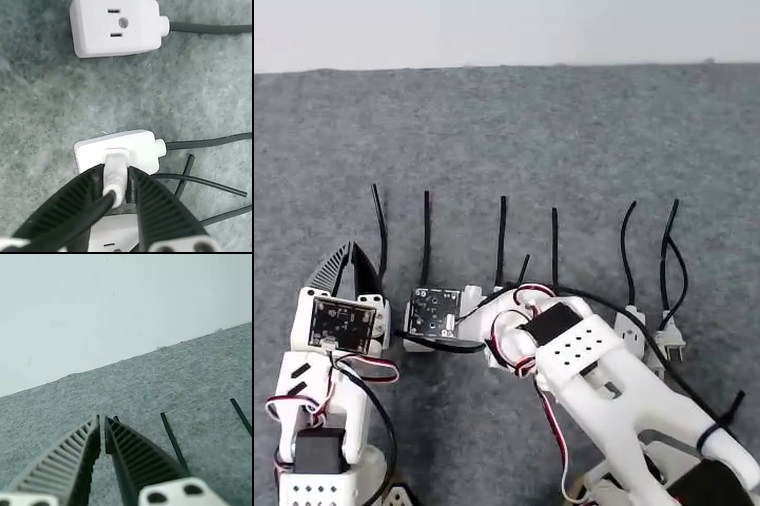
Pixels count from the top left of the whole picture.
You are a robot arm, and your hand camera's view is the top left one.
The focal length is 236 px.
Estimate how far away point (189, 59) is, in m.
0.159
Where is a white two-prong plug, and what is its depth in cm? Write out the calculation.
Position in the image: (115, 163)
Edges: (103, 176), (126, 179)
Span in the image = sqrt((126 - 103)**2 + (179 - 176)**2) = 23 px
True span ~ 1.1 cm
Depth = focal length * true span / span in the image = 236 * 1.1 / 23 = 11.3 cm
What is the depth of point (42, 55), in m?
0.132
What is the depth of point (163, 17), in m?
0.132
